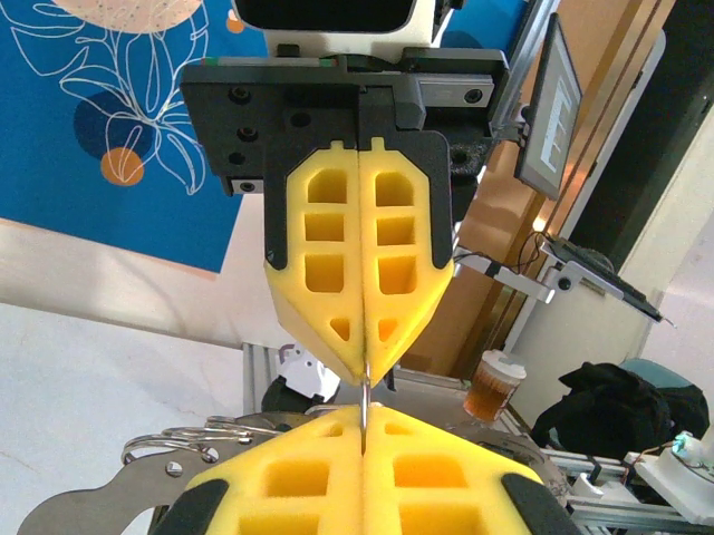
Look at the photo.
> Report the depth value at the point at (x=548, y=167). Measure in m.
0.748 metres
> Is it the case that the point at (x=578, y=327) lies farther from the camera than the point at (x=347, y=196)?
yes
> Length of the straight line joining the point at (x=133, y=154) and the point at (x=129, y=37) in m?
0.167 metres
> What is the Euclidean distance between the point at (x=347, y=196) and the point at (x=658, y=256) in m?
2.426 metres
